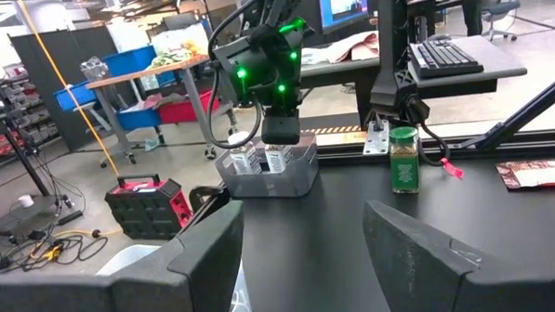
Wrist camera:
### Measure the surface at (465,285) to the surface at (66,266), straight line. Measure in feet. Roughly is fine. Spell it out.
nine feet

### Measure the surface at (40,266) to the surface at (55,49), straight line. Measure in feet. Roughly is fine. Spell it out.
eleven feet

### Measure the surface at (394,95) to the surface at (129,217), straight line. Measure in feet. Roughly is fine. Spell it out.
seven feet

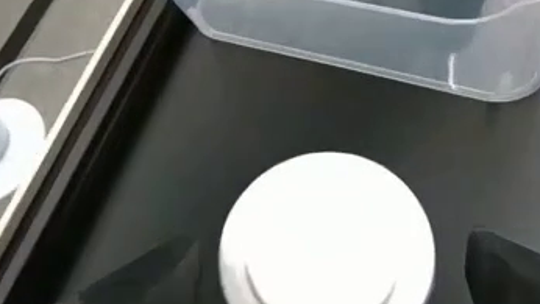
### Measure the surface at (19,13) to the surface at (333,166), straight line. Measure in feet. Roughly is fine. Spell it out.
six feet

